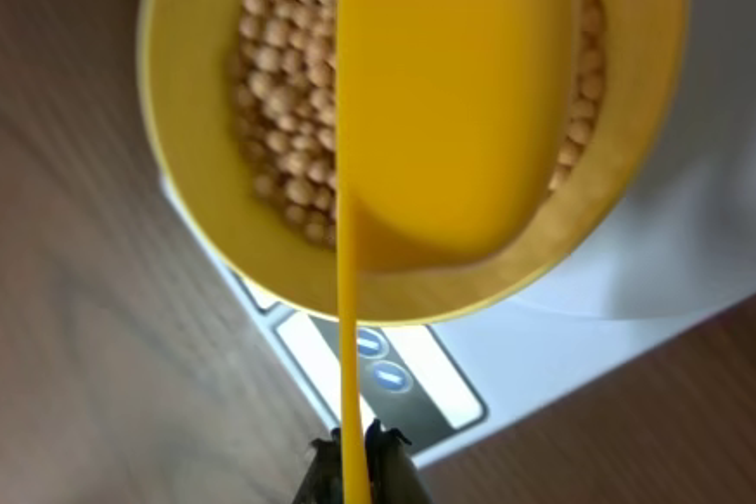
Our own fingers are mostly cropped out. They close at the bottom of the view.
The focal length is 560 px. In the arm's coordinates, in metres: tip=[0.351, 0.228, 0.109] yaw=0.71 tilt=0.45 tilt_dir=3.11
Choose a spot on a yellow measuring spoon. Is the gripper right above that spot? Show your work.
Yellow measuring spoon: at (455, 42)
Spot straight below the gripper: (445, 355)
Gap right in the image ≈ 0.015 m
Gap up in the image ≈ 0.074 m
Image right, in the arm's axes = (cos(yaw), sin(yaw)) = (cos(0.71), sin(0.71)) = (0.758, 0.652)
Image up, in the arm's axes = (-sin(yaw), cos(yaw)) = (-0.652, 0.758)
Move = gap right × image right + gap up × image up = 0.015 × (0.758, 0.652) + 0.074 × (-0.652, 0.758) = (-0.037, 0.066) m
New position = tip + move = (0.351, 0.228) + (-0.037, 0.066) = (0.314, 0.294) m
Length of the move = √((-0.037)² + 0.066²) = 0.076 m
Lined up (within 0.02 m)? 0.076 ≥ 0.02, so no
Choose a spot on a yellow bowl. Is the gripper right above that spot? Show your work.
Yellow bowl: at (189, 2)
Spot straight below the gripper: (445, 355)
Gap right in the image ≈ -0.059 m
Gap up in the image ≈ 0.101 m
Image right, in the arm's axes = (cos(yaw), sin(yaw)) = (cos(0.71), sin(0.71)) = (0.758, 0.652)
Image up, in the arm's axes = (-sin(yaw), cos(yaw)) = (-0.652, 0.758)
Move = gap right × image right + gap up × image up = -0.059 × (0.758, 0.652) + 0.101 × (-0.652, 0.758) = (-0.111, 0.038) m
New position = tip + move = (0.351, 0.228) + (-0.111, 0.038) = (0.240, 0.266) m
Length of the move = √((-0.111)² + 0.038²) = 0.117 m
Lined up (within 0.02 m)? 0.117 ≥ 0.02, so no
